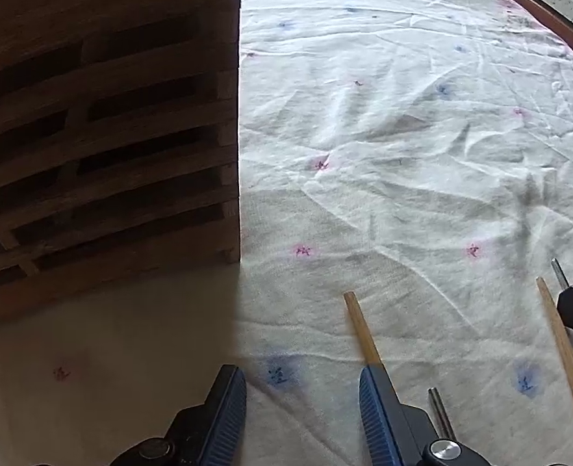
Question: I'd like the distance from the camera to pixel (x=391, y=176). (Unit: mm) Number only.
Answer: 181

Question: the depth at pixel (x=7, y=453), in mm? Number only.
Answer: 97

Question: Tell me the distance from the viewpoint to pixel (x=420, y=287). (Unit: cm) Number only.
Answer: 14.7

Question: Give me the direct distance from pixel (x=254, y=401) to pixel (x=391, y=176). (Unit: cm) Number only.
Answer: 11.7

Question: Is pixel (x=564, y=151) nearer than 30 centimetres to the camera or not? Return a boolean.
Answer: True

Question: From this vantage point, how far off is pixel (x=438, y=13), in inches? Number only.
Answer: 12.7

